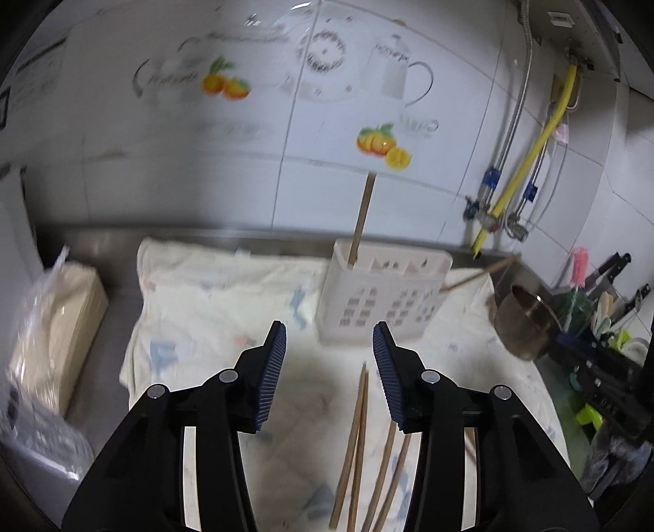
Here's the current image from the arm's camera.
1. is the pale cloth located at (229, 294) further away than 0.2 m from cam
yes
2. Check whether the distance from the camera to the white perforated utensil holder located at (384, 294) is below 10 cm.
no
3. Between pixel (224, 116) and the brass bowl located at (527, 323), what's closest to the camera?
pixel (224, 116)
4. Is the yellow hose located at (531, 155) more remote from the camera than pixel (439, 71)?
yes
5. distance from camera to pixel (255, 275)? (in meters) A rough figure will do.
0.36 m
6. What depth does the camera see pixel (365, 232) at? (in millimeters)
433 mm
